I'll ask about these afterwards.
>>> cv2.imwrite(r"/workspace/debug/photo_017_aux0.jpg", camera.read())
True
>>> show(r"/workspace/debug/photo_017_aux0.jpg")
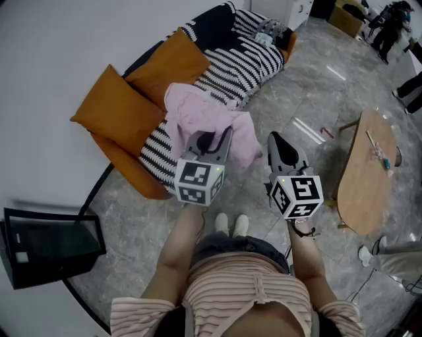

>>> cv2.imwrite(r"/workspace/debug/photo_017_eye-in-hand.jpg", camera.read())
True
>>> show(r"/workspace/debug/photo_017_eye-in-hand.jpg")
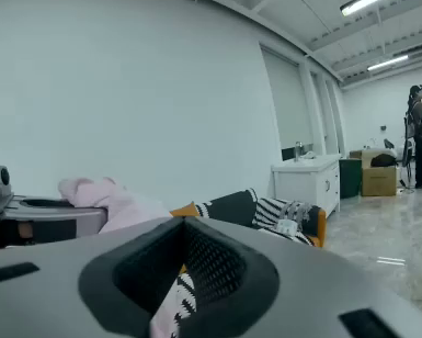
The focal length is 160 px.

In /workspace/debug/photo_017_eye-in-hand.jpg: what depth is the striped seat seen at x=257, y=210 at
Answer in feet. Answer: 4.8 feet
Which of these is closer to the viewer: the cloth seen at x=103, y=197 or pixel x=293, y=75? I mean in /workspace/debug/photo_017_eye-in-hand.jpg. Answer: The cloth seen at x=103, y=197
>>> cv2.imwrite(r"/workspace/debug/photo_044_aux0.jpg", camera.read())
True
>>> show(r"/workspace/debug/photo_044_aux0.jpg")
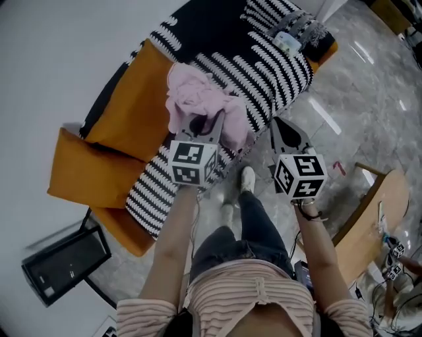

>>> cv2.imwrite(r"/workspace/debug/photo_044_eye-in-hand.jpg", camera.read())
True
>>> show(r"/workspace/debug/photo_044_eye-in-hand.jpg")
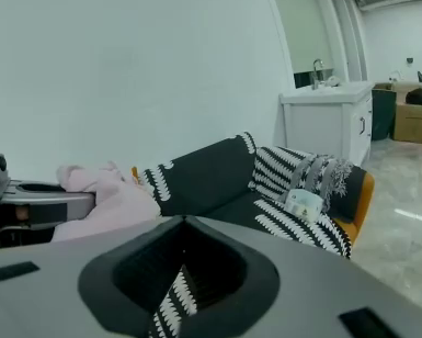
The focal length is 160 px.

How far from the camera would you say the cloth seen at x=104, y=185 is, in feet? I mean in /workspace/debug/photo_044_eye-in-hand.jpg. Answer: 0.6 feet
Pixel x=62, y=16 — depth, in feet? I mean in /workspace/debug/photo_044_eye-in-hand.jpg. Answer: 1.1 feet
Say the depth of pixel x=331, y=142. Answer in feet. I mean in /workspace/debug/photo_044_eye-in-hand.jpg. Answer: 2.9 feet
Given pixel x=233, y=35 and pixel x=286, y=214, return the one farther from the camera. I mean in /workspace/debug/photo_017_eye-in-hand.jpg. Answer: Pixel x=233, y=35
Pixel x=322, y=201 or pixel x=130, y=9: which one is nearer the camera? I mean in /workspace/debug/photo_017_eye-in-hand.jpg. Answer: Pixel x=130, y=9
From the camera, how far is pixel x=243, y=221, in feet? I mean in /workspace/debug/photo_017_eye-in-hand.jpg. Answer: 4.5 feet
